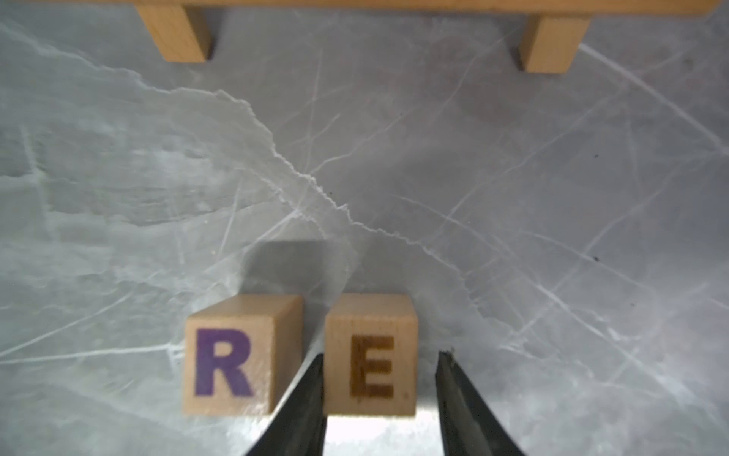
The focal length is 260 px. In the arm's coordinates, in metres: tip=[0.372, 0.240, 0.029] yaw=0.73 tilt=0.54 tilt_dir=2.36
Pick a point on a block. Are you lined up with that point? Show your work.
Block: pixel (244, 353)
Where the gripper would land: (377, 368)
Error right in the image ≈ -0.042 m
Error up in the image ≈ 0.010 m
Image right, in the arm's axes = (cos(yaw), sin(yaw)) = (cos(0.73), sin(0.73)) = (0.745, 0.667)
Image up, in the arm's axes = (-sin(yaw), cos(yaw)) = (-0.667, 0.745)
Move = error right × image right + error up × image up = -0.042 × (0.745, 0.667) + 0.010 × (-0.667, 0.745) = (-0.038, -0.021) m
New position = tip + move = (0.372, 0.240) + (-0.038, -0.021) = (0.334, 0.219) m
Distance to move = √((-0.038)² + (-0.021)²) = 0.043 m
Lined up (within 0.02 m)? 0.043 ≥ 0.02, so no
